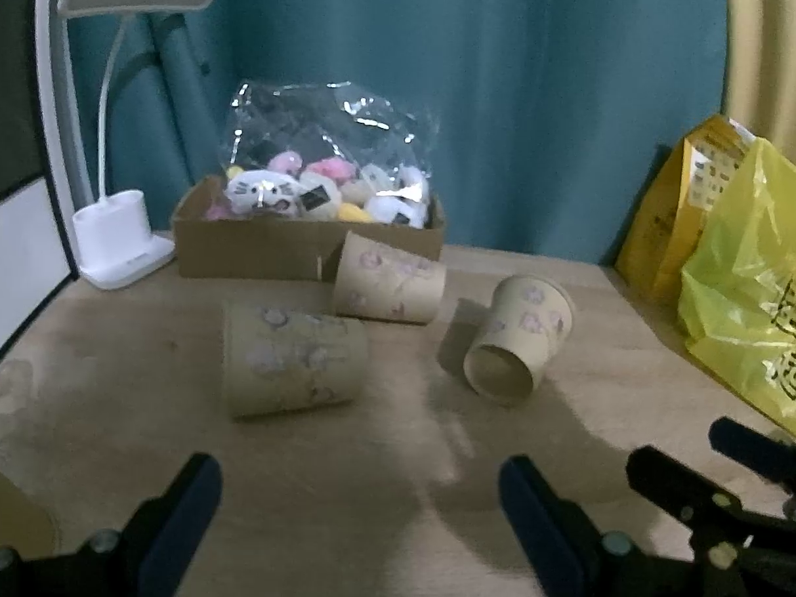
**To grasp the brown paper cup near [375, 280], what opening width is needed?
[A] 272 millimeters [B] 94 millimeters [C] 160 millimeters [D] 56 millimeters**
[D]

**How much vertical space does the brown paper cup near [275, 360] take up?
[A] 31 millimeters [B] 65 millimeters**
[B]

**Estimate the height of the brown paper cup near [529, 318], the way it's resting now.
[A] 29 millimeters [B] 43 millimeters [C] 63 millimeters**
[C]

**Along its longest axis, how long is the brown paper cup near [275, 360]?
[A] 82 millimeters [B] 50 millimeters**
[A]

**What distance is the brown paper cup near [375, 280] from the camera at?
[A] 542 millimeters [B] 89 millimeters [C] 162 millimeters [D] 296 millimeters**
[D]

